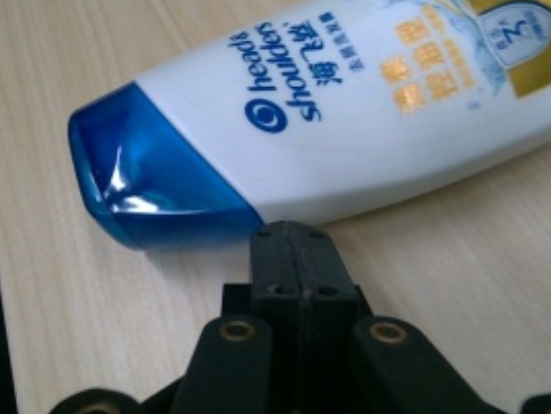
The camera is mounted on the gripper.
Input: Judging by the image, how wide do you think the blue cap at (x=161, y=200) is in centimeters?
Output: 3.0
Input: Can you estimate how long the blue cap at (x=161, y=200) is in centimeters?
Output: 4.8
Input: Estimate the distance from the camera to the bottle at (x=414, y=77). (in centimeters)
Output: 10.5
